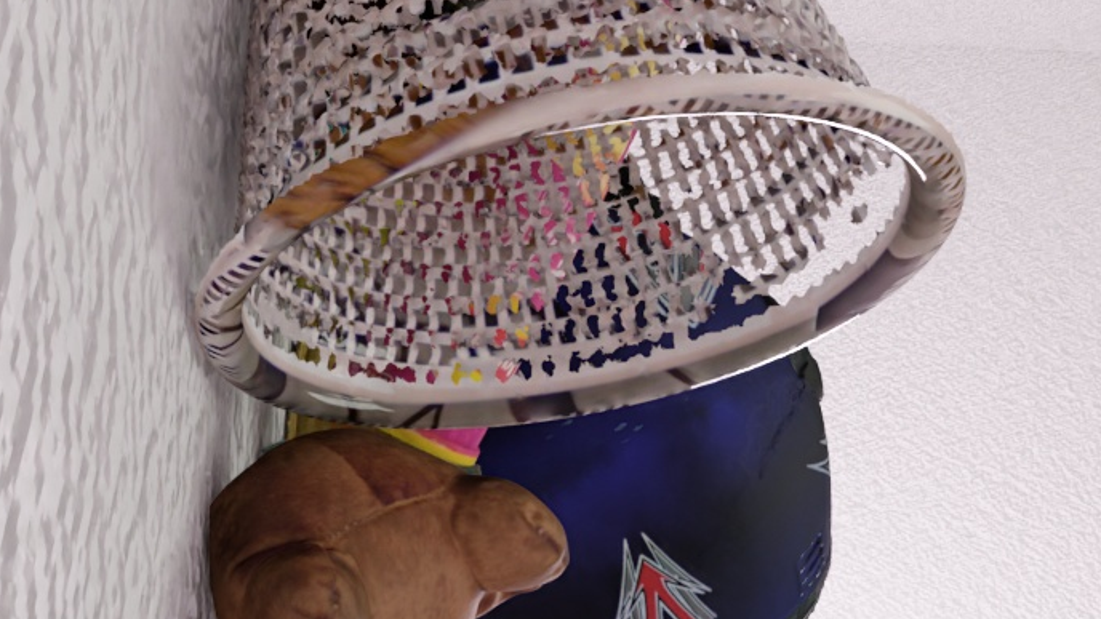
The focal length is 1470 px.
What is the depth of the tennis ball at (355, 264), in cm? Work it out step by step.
Edges: (279, 265), (431, 264)
Real size ~ 6.8 cm
Size in the image = sqrt((431 - 279)**2 + (265 - 264)**2) = 152 px
Depth = focal length * real size / size in the image = 1470 * 6.8 / 152 = 65.8 cm
